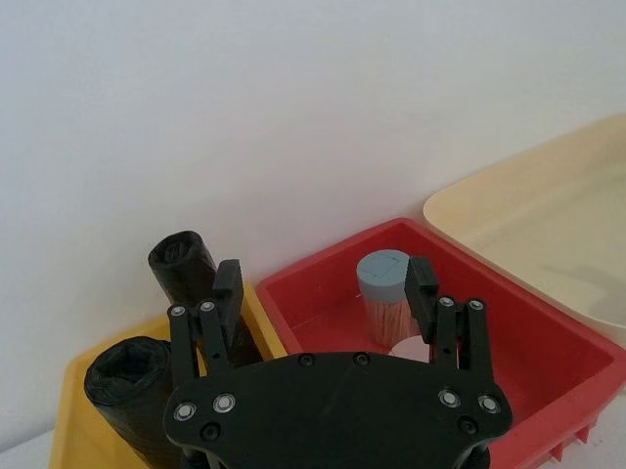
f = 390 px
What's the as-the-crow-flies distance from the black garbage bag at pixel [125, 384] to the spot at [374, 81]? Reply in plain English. Best guess: 0.321 m.
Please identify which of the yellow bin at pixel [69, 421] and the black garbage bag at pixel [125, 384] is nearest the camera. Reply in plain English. That would be the black garbage bag.
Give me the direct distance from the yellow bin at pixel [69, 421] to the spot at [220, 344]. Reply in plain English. Roughly 0.256 m in a straight line.
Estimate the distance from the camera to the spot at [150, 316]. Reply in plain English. 0.393 m.
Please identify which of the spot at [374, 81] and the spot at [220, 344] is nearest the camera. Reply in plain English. The spot at [220, 344] is closer.
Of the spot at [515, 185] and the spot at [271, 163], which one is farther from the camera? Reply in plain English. The spot at [515, 185] is farther.
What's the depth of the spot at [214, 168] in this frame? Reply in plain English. It's roughly 0.336 m from the lens.
